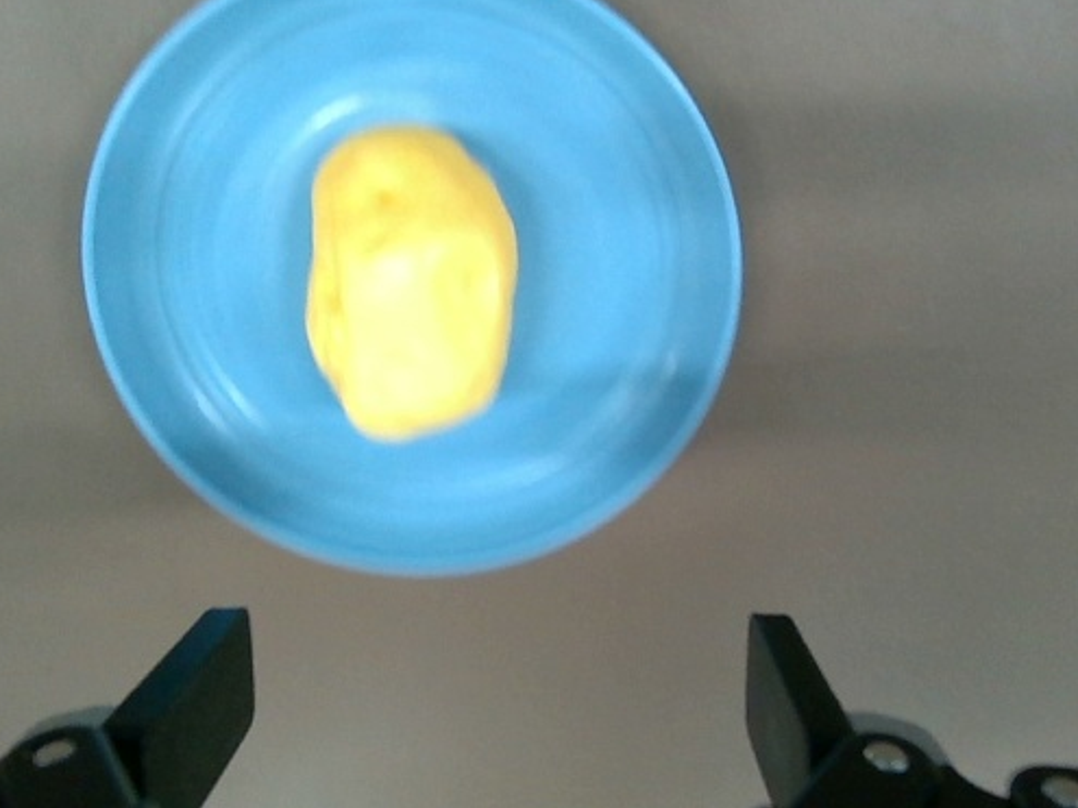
Sweeping your eyes across from the left edge, would the blue plate at [336, 40] be seen after or before the midpoint?
Answer: Before.
To photograph it on a seamless paper sweep, which of the blue plate at [336, 40] or the yellow potato would need the shorter sheet?
Answer: The yellow potato.
Centered and lined up on top of the yellow potato, would the blue plate at [336, 40] extend past both ends of it?
Answer: Yes.
Which border of the image, left or right, is nearer to the blue plate at [336, 40]?
Answer: Left.
